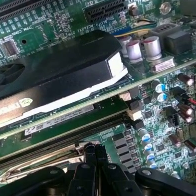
Now find how far point (129, 56) is from the matte black graphics card near (19, 96). Tell me briefly.

That's roughly 5.0 centimetres.

Now find how far point (40, 120) is from point (11, 151). Tell me briefly.

That's roughly 6.9 centimetres.

Now find how far point (116, 12) is from point (18, 146). Tell me briefly.

That's roughly 10.7 centimetres.

